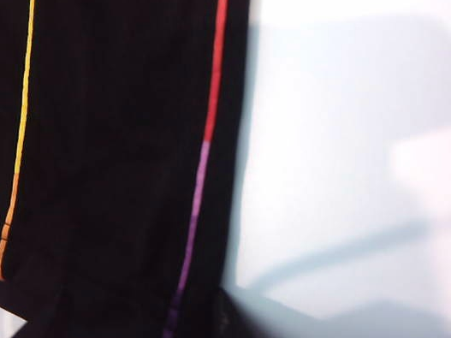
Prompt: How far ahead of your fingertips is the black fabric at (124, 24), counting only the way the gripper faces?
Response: Around 6.3 centimetres forward.

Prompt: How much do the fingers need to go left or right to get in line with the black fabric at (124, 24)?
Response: My estimate is 1.0 centimetres to the left.

